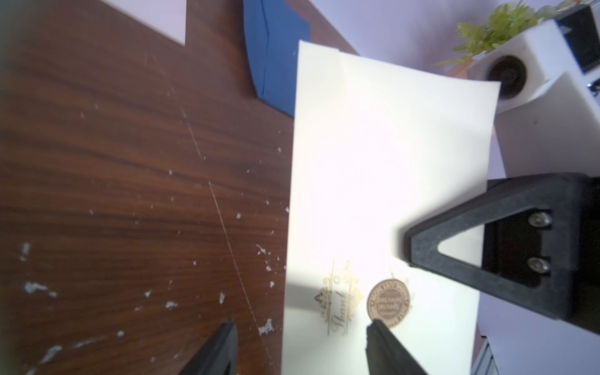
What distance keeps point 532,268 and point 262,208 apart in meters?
0.174

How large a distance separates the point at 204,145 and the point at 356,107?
130mm

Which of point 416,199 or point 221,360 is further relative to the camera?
point 416,199

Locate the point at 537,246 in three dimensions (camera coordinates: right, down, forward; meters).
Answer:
(0.109, 0.018, 0.096)

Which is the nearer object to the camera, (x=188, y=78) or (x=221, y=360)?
(x=221, y=360)

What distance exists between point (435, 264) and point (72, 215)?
0.182 meters

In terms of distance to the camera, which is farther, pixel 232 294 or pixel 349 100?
pixel 232 294

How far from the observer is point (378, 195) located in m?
0.098

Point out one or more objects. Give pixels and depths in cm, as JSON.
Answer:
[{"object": "round brown seal", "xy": [388, 299], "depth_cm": 9.7}]

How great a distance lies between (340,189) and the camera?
0.315 feet

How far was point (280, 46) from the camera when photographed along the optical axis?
0.288 metres

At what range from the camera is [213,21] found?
8.60 inches

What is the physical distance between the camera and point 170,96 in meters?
0.165

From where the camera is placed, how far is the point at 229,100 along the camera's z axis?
0.667 ft

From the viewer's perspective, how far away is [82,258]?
10.9 centimetres

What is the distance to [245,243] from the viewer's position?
0.567 ft

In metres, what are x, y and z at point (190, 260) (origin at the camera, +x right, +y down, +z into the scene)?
(-0.075, 0.036, 0.143)
